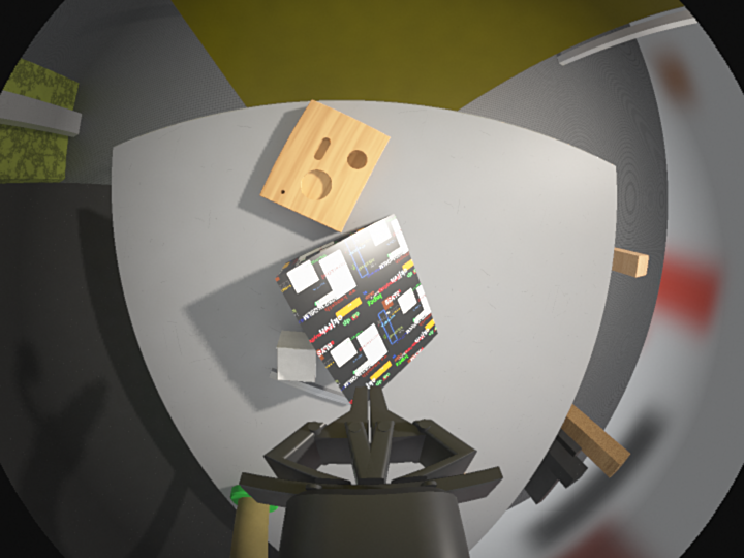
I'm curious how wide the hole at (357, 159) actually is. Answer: 0.02 m.
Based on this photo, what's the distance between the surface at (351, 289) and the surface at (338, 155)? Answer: 0.12 m.
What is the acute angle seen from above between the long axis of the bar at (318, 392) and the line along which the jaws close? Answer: 29°.
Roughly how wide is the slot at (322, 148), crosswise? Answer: 0.01 m.
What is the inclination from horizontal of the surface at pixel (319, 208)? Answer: 0°.
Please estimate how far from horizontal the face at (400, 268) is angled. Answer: 28°.
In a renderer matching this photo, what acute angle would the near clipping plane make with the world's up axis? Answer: 72°.
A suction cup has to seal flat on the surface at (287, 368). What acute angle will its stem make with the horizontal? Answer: 90°.
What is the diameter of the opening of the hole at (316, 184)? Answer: 0.03 m.
